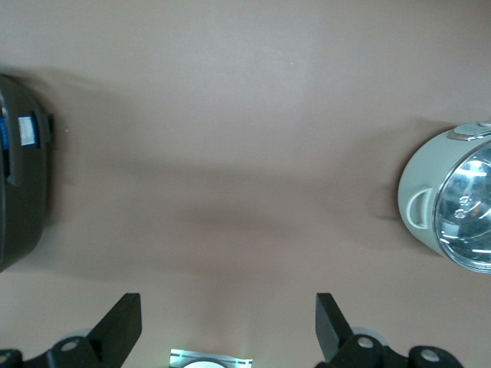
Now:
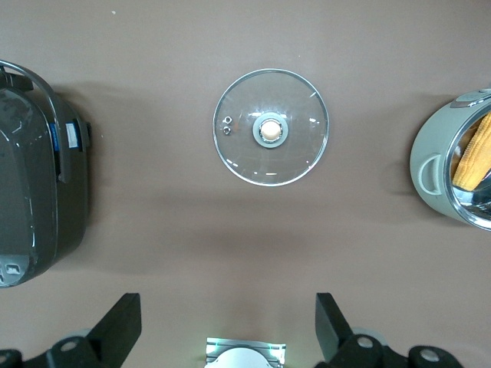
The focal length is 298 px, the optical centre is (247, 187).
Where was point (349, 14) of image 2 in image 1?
[351, 22]
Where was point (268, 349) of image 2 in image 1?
[234, 363]
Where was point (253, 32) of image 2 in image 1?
[244, 31]
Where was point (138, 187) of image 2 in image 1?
[105, 189]
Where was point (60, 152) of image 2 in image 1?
[11, 151]
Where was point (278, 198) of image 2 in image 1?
[257, 213]
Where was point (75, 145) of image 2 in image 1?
[31, 141]
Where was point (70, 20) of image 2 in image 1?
out of view
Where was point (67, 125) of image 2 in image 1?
[21, 119]
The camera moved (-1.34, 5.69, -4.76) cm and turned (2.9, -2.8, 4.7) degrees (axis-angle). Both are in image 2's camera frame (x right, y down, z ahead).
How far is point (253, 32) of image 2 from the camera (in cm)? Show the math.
In image 1: (244, 31)
Lens distortion: small
Corrected for the turn = (244, 31) rotated by (-2.9, 2.8, -4.7) degrees = (247, 50)
Disparity in y = 50 - 32 = 18 px
Pixels from centre = 50 - 187 = -137 px
Depth = (focal length × move down - pixels from centre × move ahead) / disparity = (298 × 5.69 - (-137) × (-4.76)) / 18 = (1695.62 - 652.12) / 18 = 1043.5 / 18 = 58.0 cm
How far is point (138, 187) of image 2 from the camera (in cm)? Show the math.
In image 1: (105, 189)
Lens distortion: small
Corrected for the turn = (105, 189) rotated by (-2.9, 2.8, -4.7) degrees = (123, 215)
Disparity in y = 215 - 187 = 28 px
Pixels from centre = 215 - 187 = 28 px
Depth = (focal length × move down - pixels from centre × move ahead) / disparity = (298 × 5.69 - 28 × (-4.76)) / 28 = (1695.62 - (-133.28)) / 28 = 1828.9 / 28 = 65.3 cm
